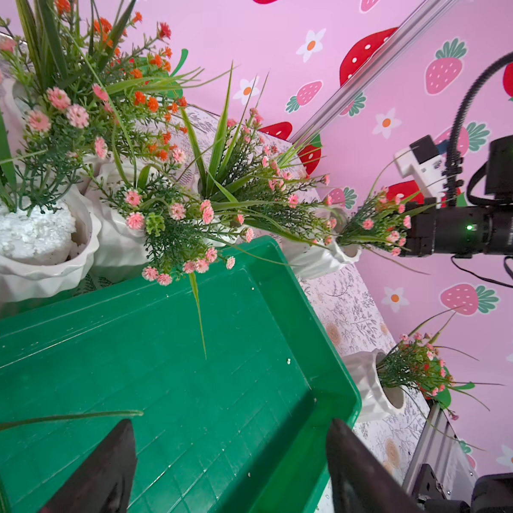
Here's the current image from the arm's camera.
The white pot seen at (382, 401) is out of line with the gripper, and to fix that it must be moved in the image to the left.
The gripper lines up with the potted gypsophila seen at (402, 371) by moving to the right.
